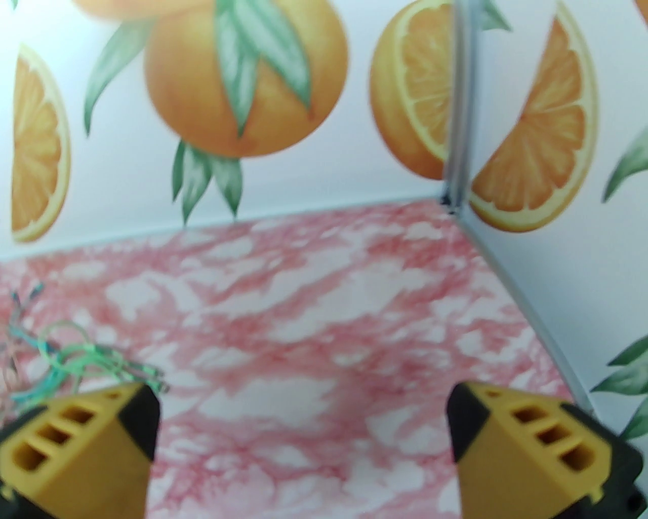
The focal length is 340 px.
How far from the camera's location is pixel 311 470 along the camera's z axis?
0.661ft

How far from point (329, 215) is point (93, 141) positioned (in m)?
0.363

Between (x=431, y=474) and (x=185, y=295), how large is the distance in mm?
302

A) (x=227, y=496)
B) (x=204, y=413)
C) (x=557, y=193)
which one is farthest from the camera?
(x=557, y=193)

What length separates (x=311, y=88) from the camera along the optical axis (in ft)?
1.340

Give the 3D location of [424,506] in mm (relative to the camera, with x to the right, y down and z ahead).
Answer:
(84, 180, 166)

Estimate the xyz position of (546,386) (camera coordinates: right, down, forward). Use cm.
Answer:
(22.0, 12.7, 22.0)

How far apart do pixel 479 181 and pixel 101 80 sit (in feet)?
1.866

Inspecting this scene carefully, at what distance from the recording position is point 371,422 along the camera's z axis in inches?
9.02

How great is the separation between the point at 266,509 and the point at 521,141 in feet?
1.526

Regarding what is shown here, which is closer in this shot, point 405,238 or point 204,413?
point 204,413

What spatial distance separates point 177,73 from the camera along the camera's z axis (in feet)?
1.209

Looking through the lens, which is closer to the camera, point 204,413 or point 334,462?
point 334,462

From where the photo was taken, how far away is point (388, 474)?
19.3 centimetres

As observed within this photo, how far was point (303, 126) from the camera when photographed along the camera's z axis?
1.438 ft

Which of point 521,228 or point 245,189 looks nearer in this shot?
point 521,228

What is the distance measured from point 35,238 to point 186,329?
41.5 cm

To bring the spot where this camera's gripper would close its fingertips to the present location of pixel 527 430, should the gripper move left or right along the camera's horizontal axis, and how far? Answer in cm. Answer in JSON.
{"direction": "right", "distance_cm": 5.0}

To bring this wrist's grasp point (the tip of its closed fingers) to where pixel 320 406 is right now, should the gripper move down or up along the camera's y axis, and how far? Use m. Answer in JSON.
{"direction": "down", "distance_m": 0.077}

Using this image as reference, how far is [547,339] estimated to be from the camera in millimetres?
309

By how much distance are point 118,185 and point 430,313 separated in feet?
1.482

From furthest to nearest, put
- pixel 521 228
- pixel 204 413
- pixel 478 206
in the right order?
pixel 478 206 → pixel 521 228 → pixel 204 413

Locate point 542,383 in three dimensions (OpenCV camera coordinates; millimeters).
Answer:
(217, 124, 225)

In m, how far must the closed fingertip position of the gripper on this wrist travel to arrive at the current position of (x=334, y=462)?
0.158

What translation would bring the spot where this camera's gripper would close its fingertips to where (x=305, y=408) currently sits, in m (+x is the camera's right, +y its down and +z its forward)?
(-0.001, 0.078, 0.155)

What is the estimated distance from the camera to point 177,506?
173 mm

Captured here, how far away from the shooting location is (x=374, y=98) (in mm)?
425
